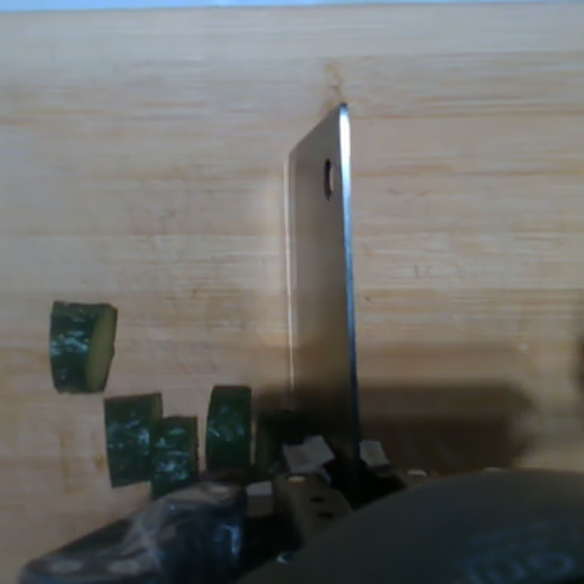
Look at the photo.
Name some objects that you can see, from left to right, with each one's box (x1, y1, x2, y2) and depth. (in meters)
- green cucumber piece: [50, 302, 117, 393]; 0.230 m
- green cucumber piece: [104, 393, 162, 488]; 0.235 m
- green cucumber piece: [151, 417, 198, 498]; 0.237 m
- green cucumber piece: [206, 386, 251, 472]; 0.236 m

